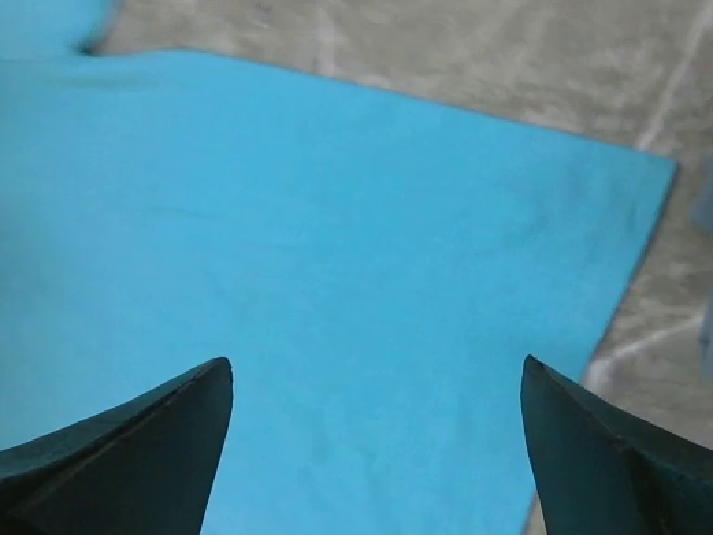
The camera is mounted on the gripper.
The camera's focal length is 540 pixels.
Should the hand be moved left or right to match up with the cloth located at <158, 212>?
left
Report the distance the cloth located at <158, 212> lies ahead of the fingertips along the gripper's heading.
0.200 m
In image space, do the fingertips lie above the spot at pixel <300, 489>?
yes
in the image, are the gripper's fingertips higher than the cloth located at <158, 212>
no
